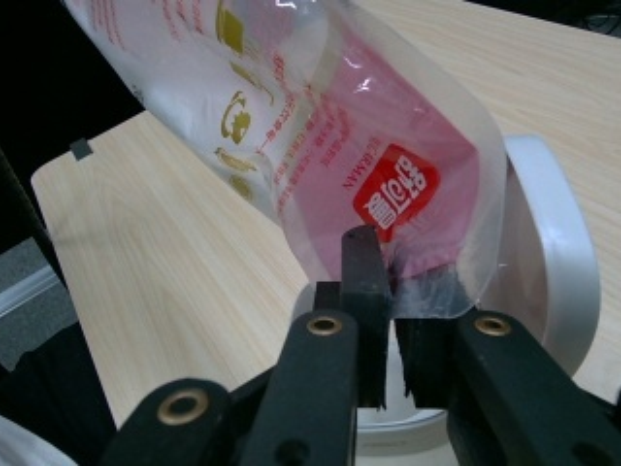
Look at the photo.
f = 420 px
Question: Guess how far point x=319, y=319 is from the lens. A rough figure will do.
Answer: 7 centimeters

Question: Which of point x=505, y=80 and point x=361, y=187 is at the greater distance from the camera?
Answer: point x=505, y=80

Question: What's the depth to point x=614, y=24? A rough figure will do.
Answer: 147 centimeters

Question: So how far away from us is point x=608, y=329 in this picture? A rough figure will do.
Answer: 25 centimeters

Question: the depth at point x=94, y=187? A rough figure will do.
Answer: 49 centimeters

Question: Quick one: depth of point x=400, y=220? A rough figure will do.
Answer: 10 centimeters

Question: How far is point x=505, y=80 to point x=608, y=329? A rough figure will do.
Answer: 29 centimeters

